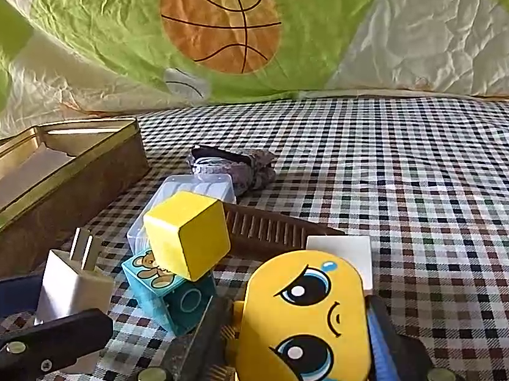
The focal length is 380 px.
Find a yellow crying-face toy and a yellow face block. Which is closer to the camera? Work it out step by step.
Yellow crying-face toy: at (304, 345), depth ≈ 10.0 cm
Yellow face block: at (189, 238), depth ≈ 15.3 cm
Compare the depths: 10.0 < 15.3
Closer: yellow crying-face toy
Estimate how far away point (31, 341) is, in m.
0.104
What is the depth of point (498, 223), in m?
0.231
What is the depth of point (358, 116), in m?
0.420
